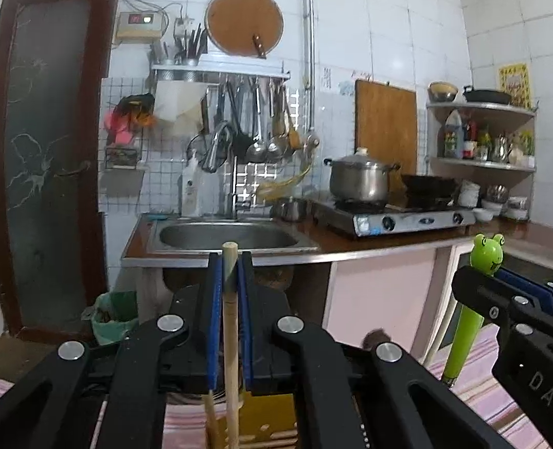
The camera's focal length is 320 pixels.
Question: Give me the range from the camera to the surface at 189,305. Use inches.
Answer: 4 in

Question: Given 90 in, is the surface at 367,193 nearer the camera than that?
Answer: yep

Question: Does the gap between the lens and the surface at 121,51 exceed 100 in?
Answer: nope

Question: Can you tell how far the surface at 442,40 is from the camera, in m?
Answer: 1.64 m

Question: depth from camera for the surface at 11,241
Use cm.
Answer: 114 cm

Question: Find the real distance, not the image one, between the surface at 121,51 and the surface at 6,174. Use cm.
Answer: 80 cm

